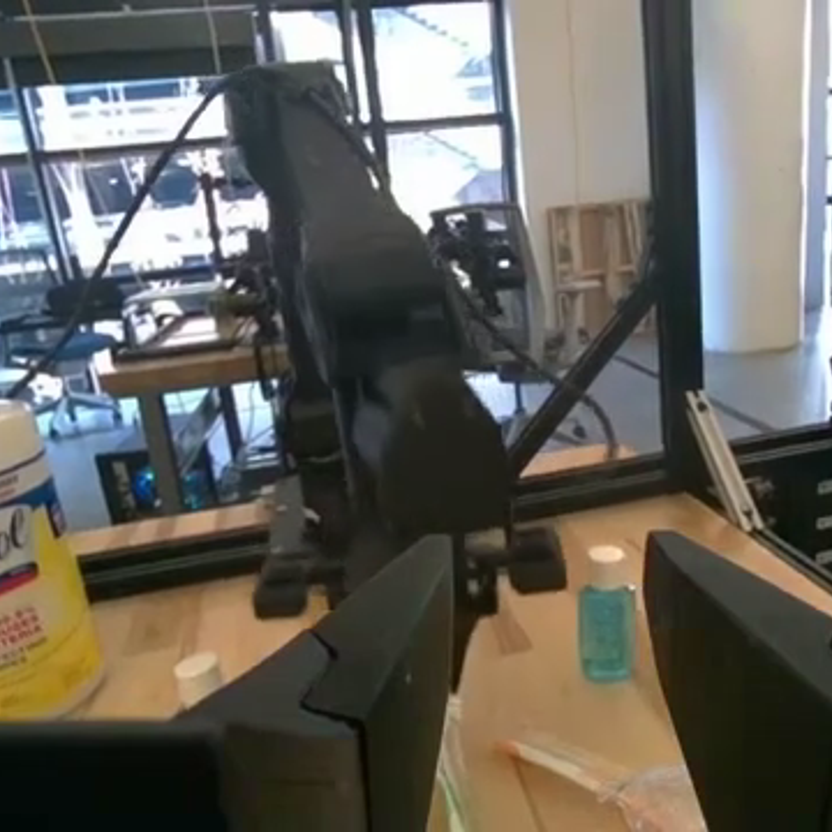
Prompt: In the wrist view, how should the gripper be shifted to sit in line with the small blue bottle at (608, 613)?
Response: right: 2.6 inches, then down: 8.7 inches

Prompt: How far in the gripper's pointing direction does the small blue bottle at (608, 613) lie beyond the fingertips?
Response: 12.2 inches

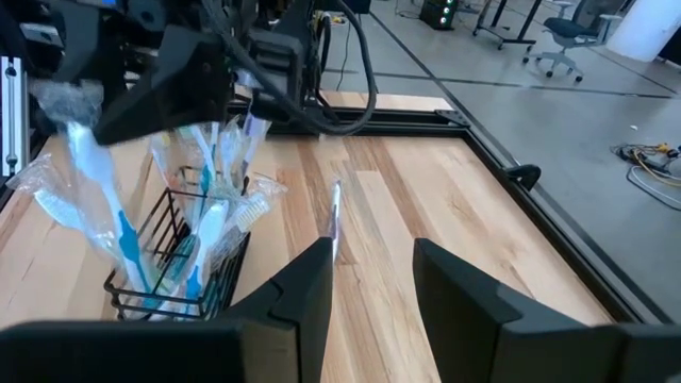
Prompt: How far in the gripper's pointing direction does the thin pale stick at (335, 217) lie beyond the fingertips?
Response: 13.6 inches

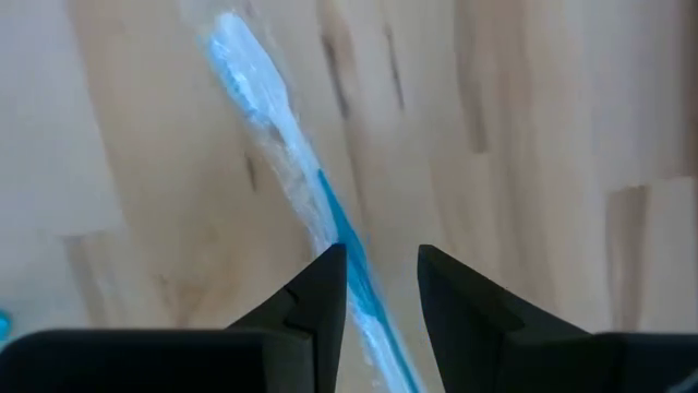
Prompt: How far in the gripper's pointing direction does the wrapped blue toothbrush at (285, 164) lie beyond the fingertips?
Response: 1.0 inches

